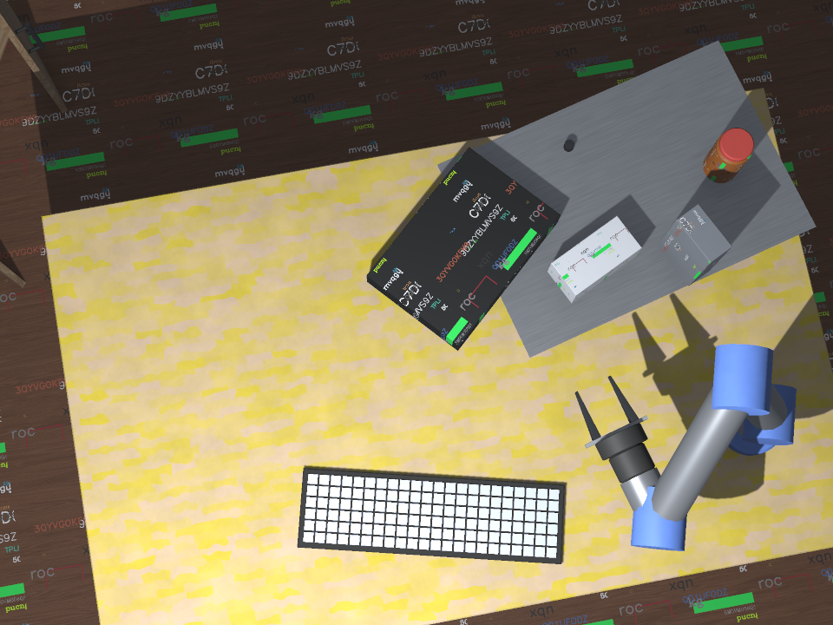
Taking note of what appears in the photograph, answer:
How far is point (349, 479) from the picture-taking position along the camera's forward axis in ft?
7.919

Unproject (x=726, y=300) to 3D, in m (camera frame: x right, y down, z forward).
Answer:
(0.529, -0.020, 2.493)

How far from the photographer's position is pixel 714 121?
2553 millimetres

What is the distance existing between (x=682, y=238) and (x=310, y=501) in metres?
0.744

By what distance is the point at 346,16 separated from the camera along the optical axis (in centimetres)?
351.7

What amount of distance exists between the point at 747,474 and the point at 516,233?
55.6cm

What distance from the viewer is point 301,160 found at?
3.449 meters

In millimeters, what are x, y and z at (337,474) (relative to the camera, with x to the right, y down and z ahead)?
(-131, 268, 2418)

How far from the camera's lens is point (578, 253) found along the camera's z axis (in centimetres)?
243.6

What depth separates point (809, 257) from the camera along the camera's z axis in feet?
11.203

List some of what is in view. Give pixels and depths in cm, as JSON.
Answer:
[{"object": "box", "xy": [593, 259], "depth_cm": 243.5}]

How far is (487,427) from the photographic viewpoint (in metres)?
2.449

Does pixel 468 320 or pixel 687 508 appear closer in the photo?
pixel 687 508

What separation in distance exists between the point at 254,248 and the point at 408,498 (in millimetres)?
501

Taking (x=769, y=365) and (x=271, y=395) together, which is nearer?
(x=769, y=365)

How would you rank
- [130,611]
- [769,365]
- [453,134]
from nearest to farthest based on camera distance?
[769,365] < [130,611] < [453,134]

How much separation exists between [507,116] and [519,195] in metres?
1.040

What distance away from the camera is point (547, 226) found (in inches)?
96.81
